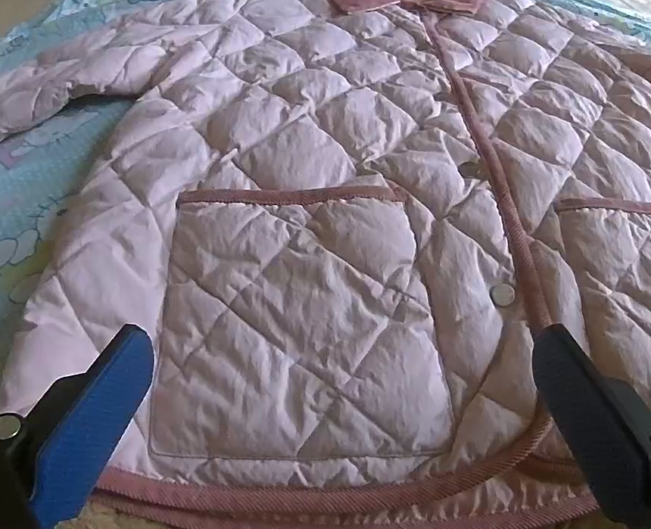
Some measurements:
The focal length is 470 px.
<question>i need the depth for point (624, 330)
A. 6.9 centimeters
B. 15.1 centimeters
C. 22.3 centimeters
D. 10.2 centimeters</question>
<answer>C.</answer>
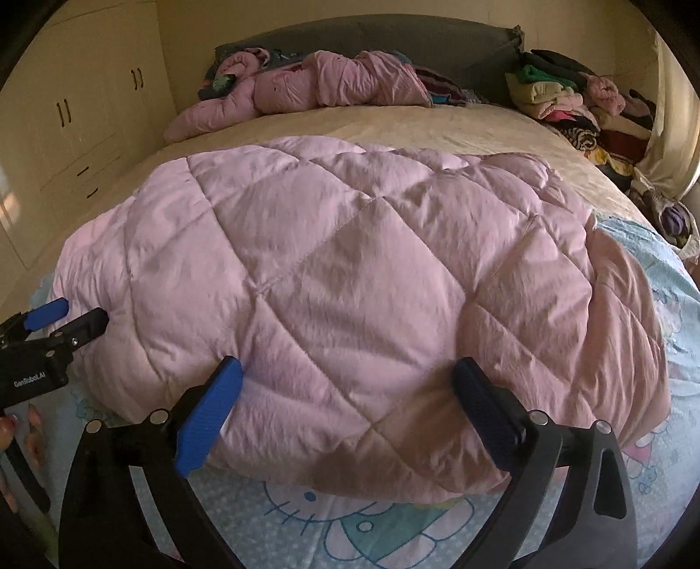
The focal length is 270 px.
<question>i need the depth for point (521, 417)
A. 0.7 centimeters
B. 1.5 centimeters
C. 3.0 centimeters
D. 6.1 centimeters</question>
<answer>D.</answer>
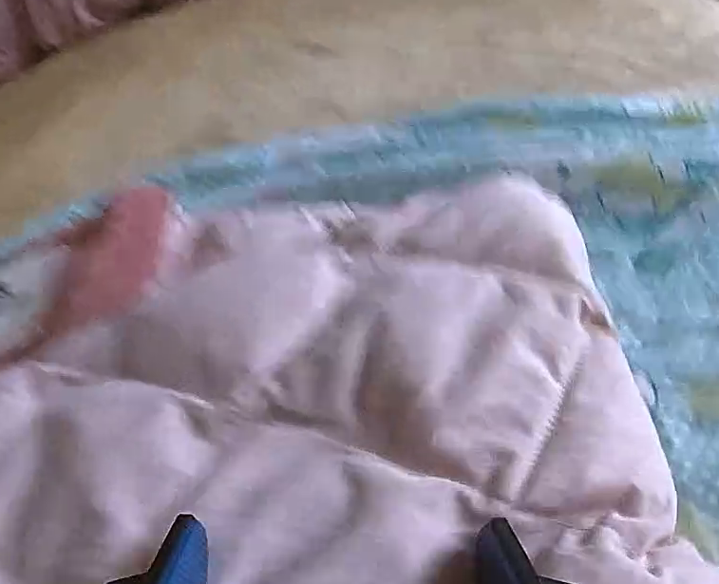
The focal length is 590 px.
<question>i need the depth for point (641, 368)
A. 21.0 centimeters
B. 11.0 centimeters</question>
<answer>A.</answer>
